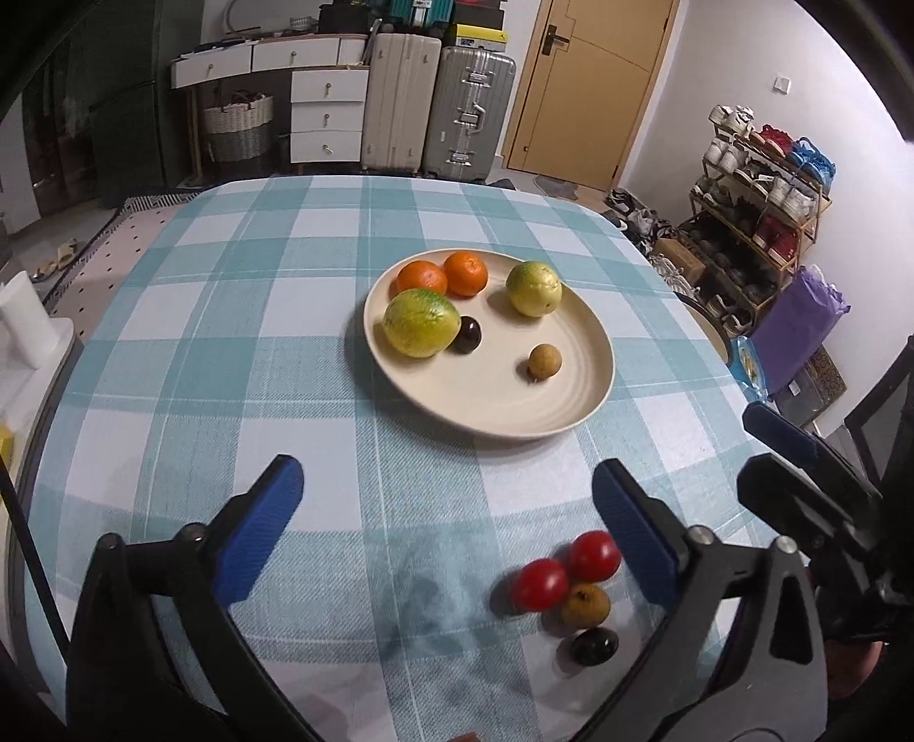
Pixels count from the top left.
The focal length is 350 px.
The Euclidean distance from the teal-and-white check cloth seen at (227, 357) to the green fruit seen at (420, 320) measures sixteen centimetres.
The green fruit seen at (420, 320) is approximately five centimetres in width.
